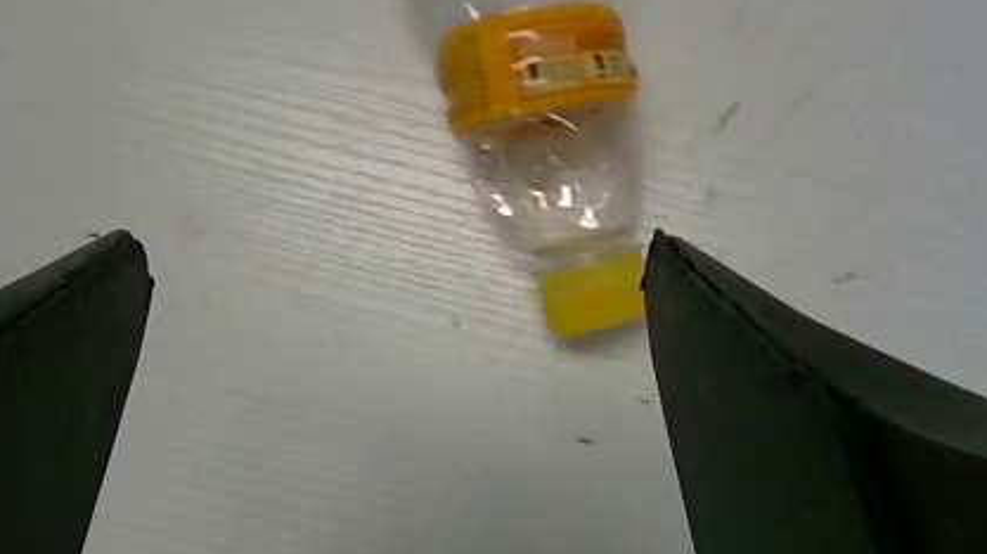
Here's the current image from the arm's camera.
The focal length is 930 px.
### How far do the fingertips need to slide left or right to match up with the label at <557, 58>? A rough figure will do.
right: 4 centimetres

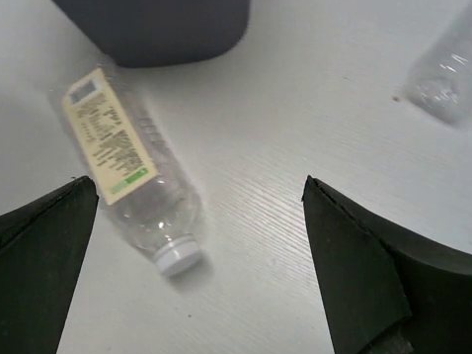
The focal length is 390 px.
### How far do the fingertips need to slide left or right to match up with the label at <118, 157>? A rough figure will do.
left: 8 centimetres

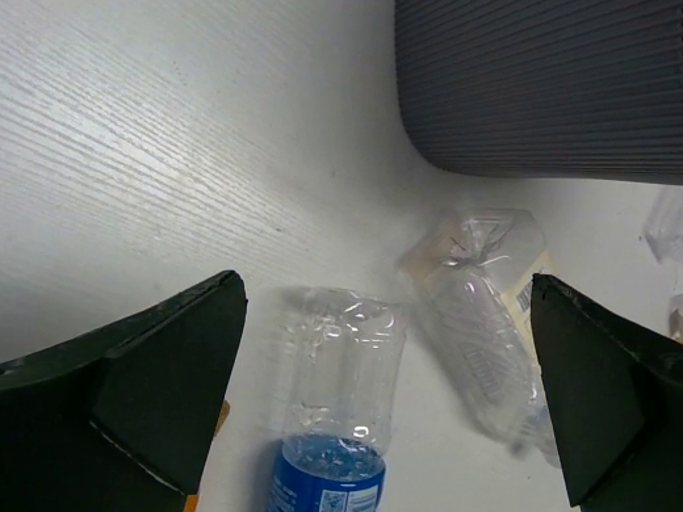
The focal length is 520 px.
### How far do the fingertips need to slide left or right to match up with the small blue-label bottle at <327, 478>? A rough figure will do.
left: 4 centimetres

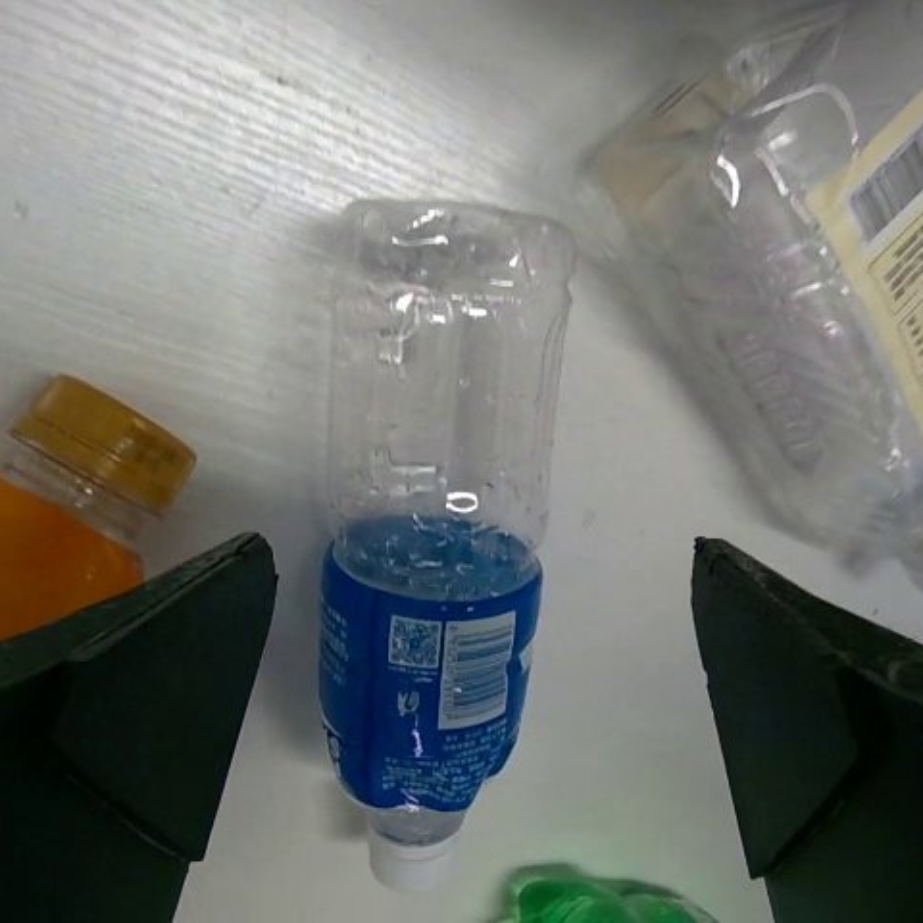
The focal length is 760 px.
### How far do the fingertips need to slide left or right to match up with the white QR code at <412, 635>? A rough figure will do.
left: 2 centimetres

